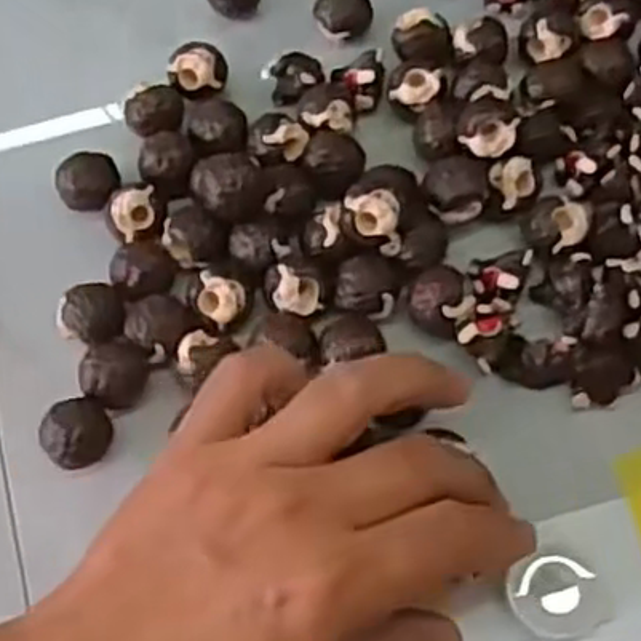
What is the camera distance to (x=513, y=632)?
36.0 centimetres

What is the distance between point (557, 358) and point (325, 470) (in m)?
0.120

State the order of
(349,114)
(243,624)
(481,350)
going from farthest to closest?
(349,114)
(481,350)
(243,624)

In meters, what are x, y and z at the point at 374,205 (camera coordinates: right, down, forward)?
(0.020, -0.043, 0.388)

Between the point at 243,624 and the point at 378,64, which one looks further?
the point at 378,64

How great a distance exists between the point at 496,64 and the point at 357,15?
0.065 m

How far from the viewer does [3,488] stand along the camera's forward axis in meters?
0.391

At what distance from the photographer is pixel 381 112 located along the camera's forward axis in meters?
0.449

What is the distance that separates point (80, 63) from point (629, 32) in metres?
0.243

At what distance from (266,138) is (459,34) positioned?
98 millimetres

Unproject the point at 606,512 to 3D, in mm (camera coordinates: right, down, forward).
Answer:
(103, 69, 381)

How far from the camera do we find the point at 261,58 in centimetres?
46.6

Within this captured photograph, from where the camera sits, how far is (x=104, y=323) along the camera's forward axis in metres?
0.395

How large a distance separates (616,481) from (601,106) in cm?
15.5

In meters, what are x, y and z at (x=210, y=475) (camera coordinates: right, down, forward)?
(-0.033, 0.046, 0.313)

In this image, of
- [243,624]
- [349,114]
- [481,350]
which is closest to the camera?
[243,624]

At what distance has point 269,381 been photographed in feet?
1.076

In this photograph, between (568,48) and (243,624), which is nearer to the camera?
(243,624)

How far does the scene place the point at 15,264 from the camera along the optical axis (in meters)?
0.432

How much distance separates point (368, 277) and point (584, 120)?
0.116 meters

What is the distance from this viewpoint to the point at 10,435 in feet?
1.315

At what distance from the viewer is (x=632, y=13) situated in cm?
45.0
